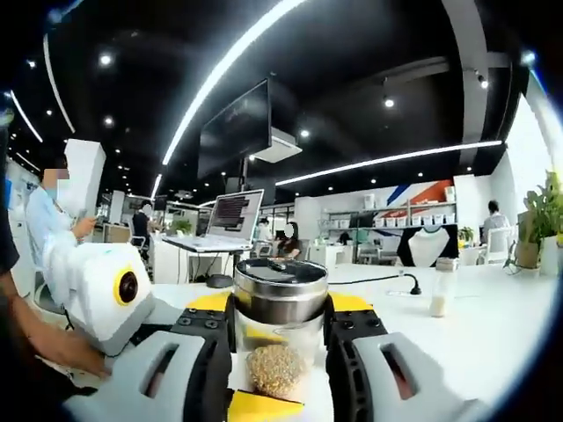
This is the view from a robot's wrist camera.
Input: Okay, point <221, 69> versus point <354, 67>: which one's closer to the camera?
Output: Point <221, 69>.
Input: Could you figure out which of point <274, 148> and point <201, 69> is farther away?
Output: Point <274, 148>.
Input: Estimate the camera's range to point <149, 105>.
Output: Around 7.7 ft.
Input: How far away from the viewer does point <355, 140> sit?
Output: Around 11.2 ft.
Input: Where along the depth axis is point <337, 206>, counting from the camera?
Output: Around 18.2 ft.
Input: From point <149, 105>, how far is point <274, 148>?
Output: Around 8.4 ft.
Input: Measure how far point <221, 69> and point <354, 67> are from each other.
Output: Around 5.4 ft.
